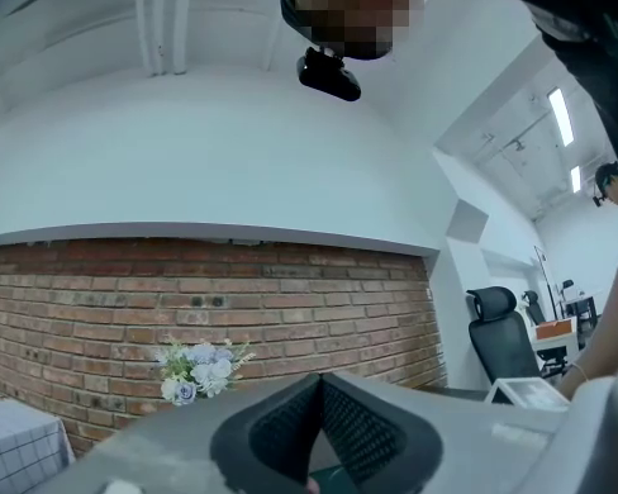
* **the spot at (210, 274) camera depth:** 62.5 cm
* **the spot at (359, 240) camera depth:** 76.9 cm
* **the spot at (172, 319) camera depth:** 51.5 cm
* **the spot at (459, 124) camera depth:** 95.4 cm
* **the spot at (172, 388) camera depth:** 24.7 cm
